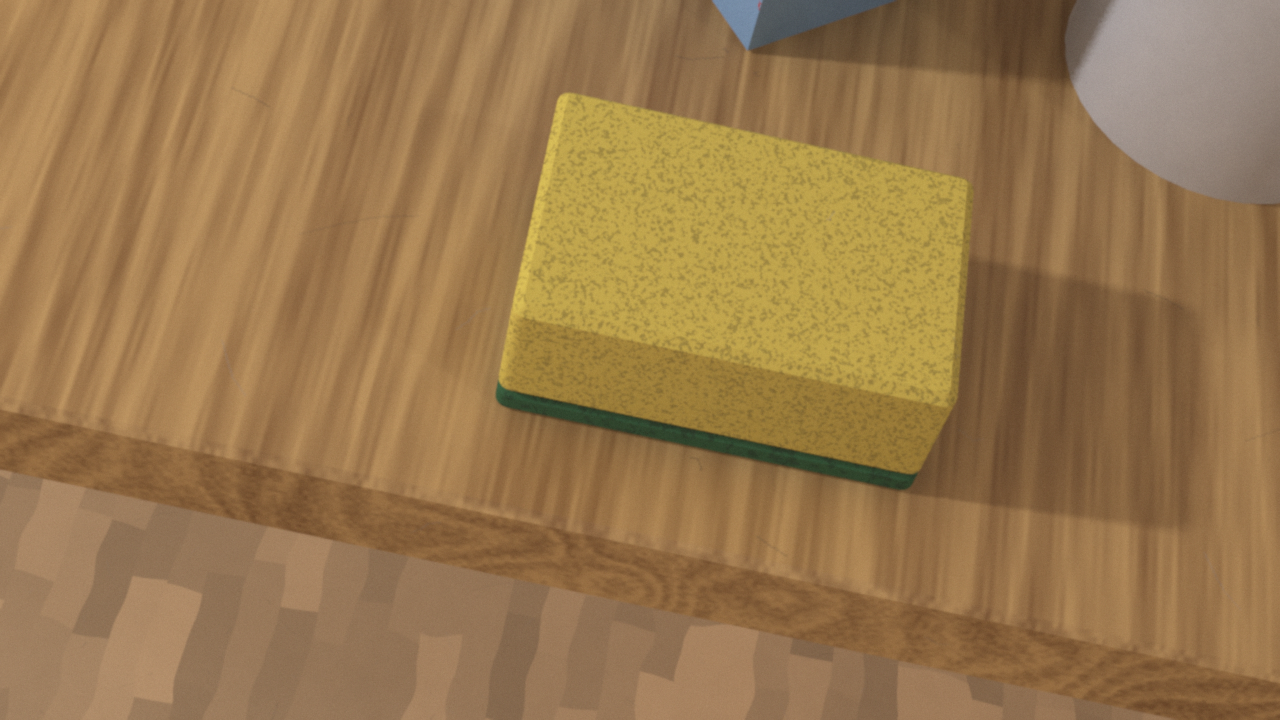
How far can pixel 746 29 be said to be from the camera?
527 millimetres

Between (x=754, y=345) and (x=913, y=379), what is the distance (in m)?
0.03

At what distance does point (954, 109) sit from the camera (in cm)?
53.2

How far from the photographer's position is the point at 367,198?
0.49 m

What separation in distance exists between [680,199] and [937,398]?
0.07 meters

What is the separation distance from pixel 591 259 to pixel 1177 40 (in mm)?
153

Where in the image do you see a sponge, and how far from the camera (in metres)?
(740, 293), 0.446 metres

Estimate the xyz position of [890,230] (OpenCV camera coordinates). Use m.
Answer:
(0.053, -0.027, 0.461)

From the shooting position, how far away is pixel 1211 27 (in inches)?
19.32

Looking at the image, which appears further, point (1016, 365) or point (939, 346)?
point (1016, 365)

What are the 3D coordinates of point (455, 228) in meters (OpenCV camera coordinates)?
(-0.041, -0.029, 0.490)

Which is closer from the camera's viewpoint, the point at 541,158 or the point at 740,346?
the point at 740,346

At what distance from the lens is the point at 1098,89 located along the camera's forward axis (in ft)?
1.74

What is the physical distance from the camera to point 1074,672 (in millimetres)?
473

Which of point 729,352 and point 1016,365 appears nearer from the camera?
point 729,352

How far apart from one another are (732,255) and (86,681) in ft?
2.27

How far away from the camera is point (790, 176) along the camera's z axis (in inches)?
18.28

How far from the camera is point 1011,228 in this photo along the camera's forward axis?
0.52m
